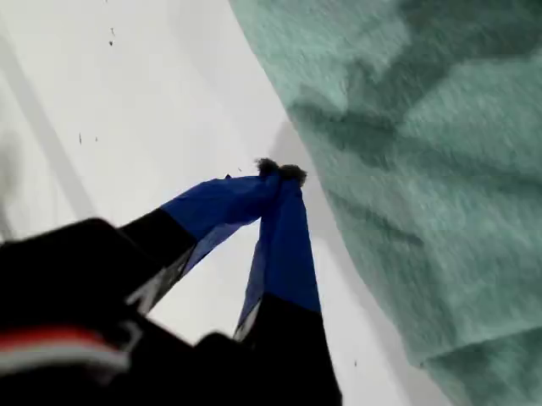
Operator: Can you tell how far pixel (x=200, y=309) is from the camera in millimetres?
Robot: 244mm
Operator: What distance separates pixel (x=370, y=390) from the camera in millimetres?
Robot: 186mm
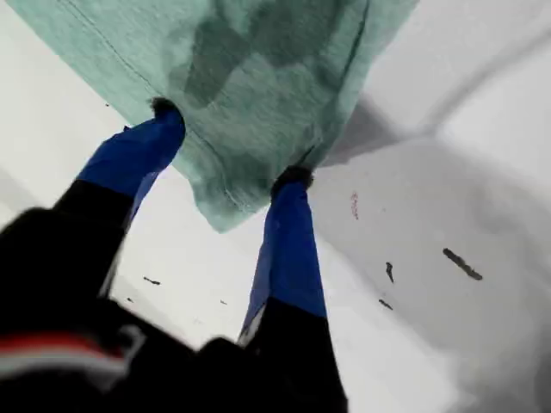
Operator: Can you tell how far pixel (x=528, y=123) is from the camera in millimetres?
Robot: 98mm
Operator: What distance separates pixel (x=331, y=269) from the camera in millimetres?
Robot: 152mm
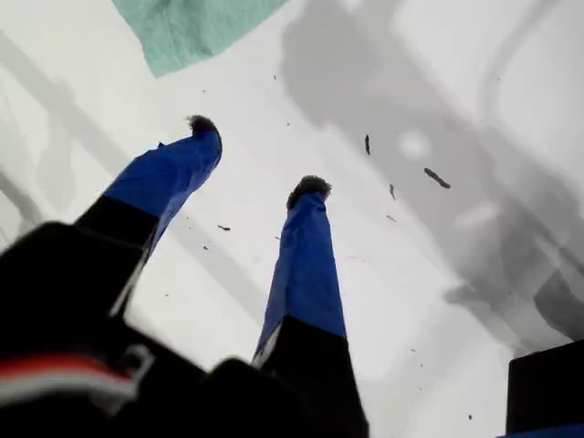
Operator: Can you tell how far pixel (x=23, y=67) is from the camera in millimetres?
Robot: 325mm
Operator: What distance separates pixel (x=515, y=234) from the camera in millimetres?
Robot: 208mm
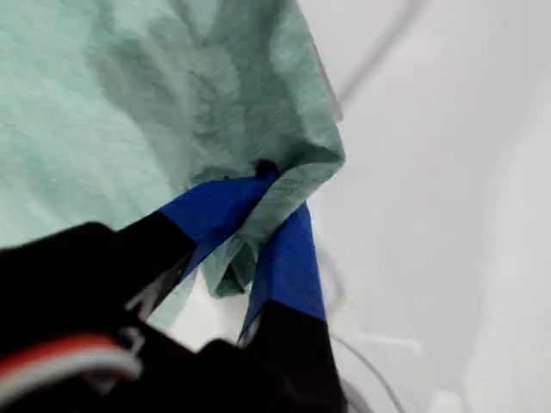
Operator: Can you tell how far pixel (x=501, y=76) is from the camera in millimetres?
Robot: 160mm
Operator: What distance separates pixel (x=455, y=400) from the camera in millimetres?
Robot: 263mm
